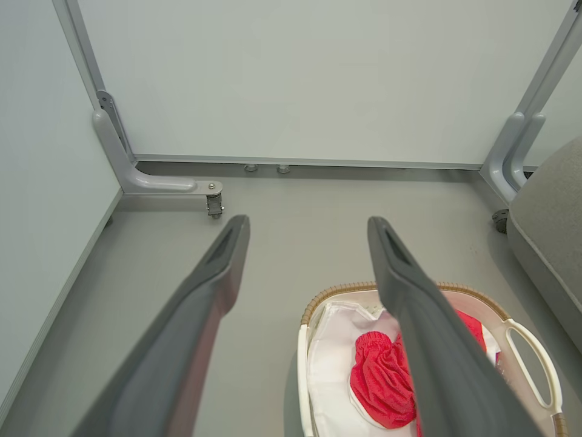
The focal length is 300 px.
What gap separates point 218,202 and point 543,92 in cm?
80.9

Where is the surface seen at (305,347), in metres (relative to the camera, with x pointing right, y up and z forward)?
(0.018, -0.149, 0.345)

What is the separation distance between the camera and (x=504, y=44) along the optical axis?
1.895ft

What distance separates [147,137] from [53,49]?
0.938 ft

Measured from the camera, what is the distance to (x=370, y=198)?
78.3cm

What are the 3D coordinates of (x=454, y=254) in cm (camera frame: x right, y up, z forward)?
(37.5, -8.2, 66.2)

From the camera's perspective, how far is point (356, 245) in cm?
66.5

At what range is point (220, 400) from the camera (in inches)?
17.58

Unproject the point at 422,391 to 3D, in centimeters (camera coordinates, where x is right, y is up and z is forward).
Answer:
(2.9, -3.8, 6.4)

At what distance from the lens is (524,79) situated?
24.87 inches

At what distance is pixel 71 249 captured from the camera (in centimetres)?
48.1

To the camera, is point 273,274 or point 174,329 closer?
point 174,329

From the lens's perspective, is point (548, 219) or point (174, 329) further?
point (548, 219)

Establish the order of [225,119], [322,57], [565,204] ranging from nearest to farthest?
[565,204]
[322,57]
[225,119]

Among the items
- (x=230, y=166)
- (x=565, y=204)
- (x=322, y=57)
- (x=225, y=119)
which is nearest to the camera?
(x=565, y=204)

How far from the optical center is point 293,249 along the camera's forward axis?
64.9cm

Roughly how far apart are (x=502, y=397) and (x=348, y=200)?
734 millimetres

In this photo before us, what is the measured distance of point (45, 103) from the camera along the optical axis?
405 mm

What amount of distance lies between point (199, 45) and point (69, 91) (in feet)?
0.796

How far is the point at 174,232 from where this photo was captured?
667 millimetres

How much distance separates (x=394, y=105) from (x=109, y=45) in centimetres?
60.0

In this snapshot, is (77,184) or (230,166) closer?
(77,184)

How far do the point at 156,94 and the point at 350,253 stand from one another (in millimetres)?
537
